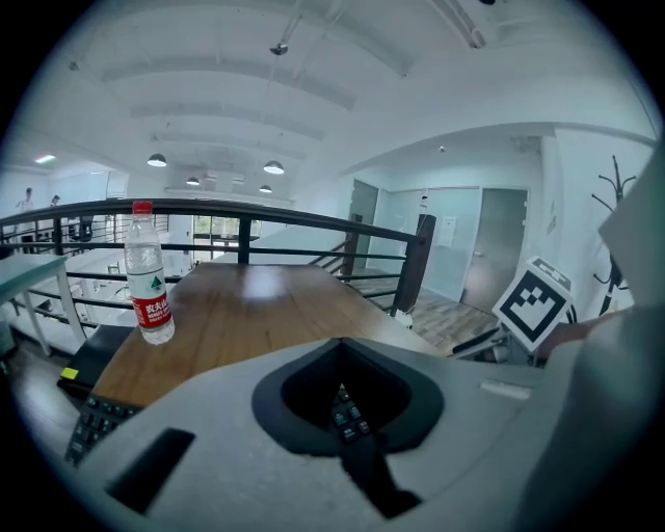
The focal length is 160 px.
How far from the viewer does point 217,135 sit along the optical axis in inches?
114.80

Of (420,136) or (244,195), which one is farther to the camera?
(244,195)

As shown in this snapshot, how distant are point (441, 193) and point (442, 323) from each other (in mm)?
2742

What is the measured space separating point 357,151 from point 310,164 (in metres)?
2.453

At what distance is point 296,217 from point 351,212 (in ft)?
10.458

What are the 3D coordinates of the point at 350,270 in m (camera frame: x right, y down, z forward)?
(0.265, 0.123, 2.769)

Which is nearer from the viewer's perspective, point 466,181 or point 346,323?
point 346,323

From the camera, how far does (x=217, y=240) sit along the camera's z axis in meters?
5.403

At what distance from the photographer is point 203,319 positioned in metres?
0.259

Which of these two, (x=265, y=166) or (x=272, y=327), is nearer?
(x=272, y=327)

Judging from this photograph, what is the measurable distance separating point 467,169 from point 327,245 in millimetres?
3174

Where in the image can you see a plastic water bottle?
[150, 276]

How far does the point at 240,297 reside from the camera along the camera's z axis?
1.263ft

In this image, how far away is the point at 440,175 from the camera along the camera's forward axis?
9.176 feet

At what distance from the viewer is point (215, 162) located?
13.199ft

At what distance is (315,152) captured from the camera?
4.045 meters

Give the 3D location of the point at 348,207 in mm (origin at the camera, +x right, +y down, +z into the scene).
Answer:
(310, -1367, 3663)

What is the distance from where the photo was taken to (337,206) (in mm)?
3506
